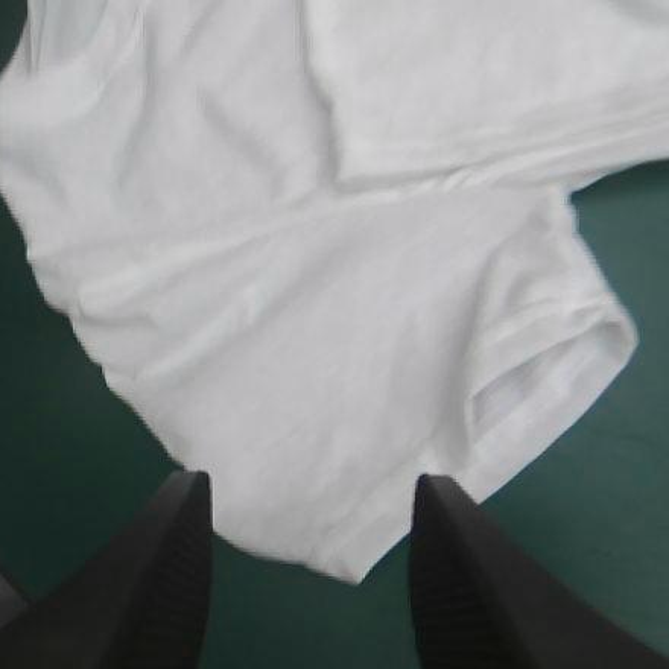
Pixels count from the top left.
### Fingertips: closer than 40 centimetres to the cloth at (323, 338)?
Yep

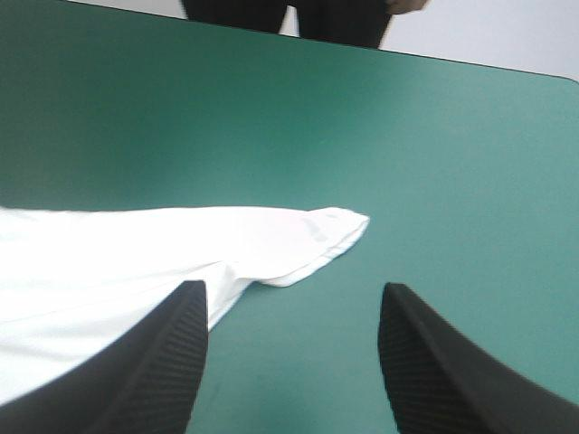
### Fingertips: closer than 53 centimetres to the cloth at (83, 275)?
Yep

